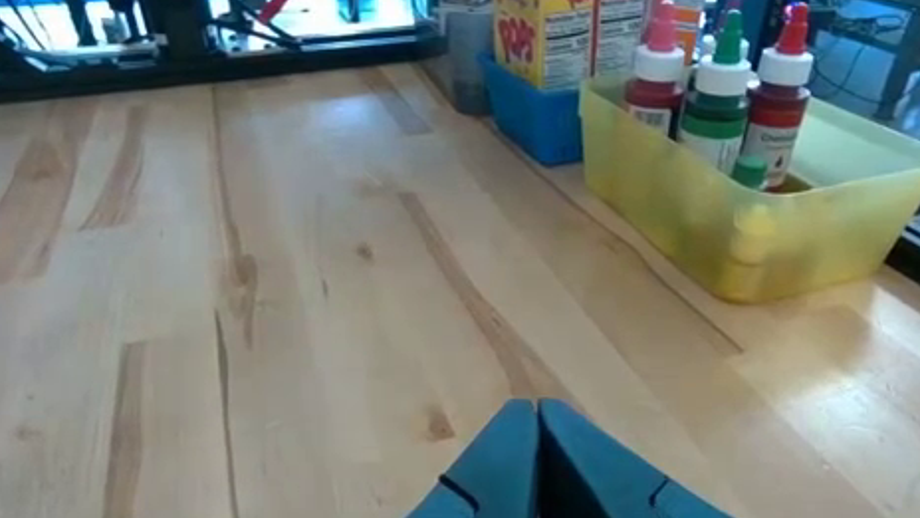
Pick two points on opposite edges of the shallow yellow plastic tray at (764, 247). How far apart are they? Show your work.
Actual span ≈ 18.8 cm
Opposite edges: (586, 179), (913, 215)
Span in the image = √((913 - 586)² + (215 - 179)²) = 329 px
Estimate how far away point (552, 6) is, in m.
0.410
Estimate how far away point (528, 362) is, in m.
0.300
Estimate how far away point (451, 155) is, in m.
0.485
